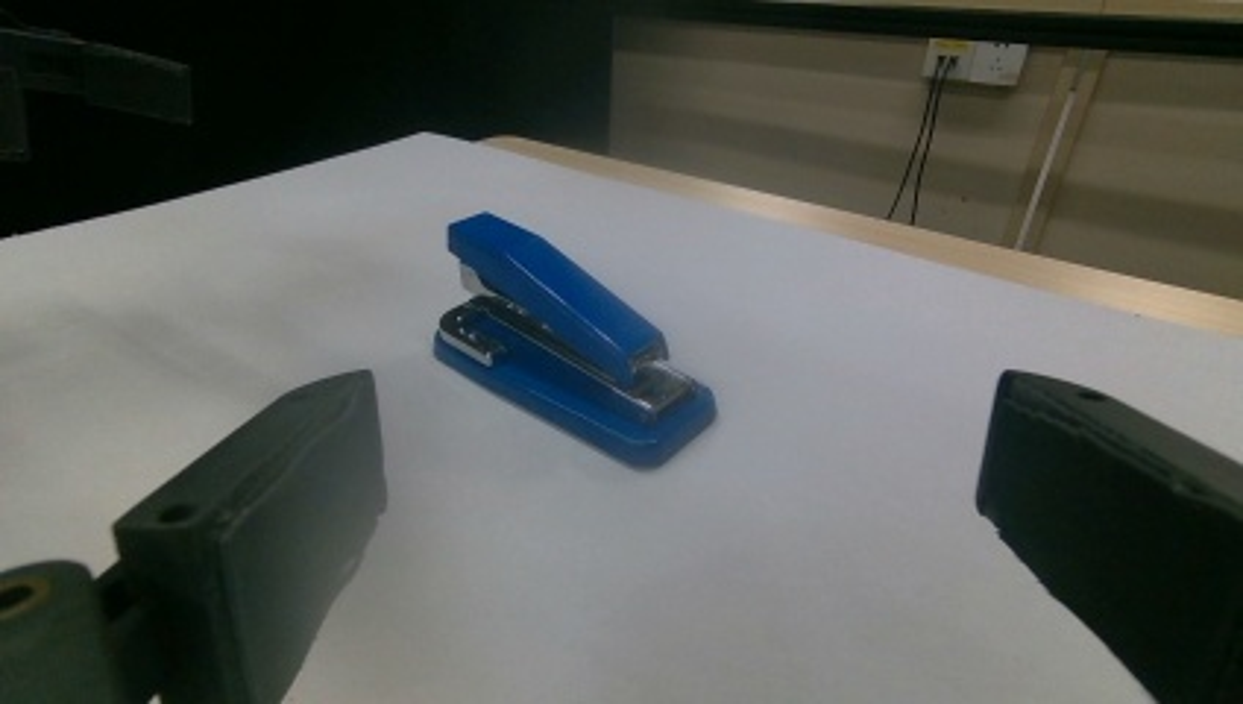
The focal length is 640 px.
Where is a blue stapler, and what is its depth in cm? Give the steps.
Position in the image: (546, 338)
Edges: (529, 410), (603, 286)
Size in the image = sqrt((603 - 529)^2 + (410 - 286)^2) = 144 px
Physical size: about 5.8 cm
Depth = focal length * physical size / size in the image = 640 * 5.8 / 144 = 25.8 cm
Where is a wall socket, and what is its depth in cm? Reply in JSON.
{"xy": [989, 60], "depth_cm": 118.9}
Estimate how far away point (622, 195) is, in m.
0.475
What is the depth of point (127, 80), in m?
0.258
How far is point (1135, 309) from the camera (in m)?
0.364
